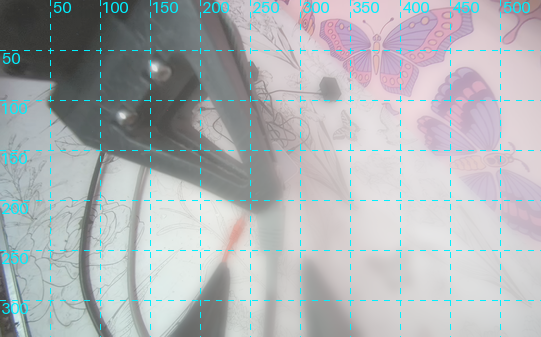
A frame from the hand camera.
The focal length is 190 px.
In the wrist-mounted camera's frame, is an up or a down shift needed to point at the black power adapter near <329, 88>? up
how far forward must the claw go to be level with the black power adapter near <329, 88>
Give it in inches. 15.9 inches
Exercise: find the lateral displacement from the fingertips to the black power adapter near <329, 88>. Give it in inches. right 6.1 inches
